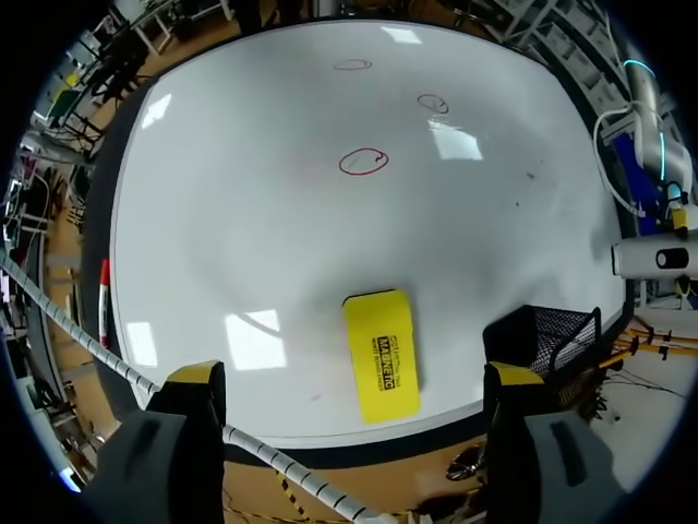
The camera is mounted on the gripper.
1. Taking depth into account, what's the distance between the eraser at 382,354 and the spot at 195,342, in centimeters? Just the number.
18.2
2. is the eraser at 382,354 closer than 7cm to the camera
No.
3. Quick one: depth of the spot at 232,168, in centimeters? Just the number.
19.3
